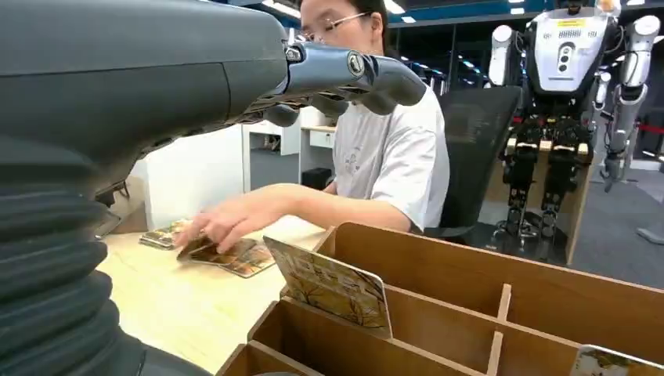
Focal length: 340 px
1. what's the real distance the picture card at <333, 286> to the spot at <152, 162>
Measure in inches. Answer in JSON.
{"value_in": 18}
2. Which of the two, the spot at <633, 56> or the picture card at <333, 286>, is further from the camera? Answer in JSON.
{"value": "spot at <633, 56>"}
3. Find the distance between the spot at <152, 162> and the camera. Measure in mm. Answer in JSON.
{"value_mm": 503}
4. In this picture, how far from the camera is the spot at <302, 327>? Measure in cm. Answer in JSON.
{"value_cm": 16}
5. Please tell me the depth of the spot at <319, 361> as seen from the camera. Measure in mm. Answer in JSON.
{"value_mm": 163}
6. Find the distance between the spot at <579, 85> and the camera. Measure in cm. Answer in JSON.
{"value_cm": 153}
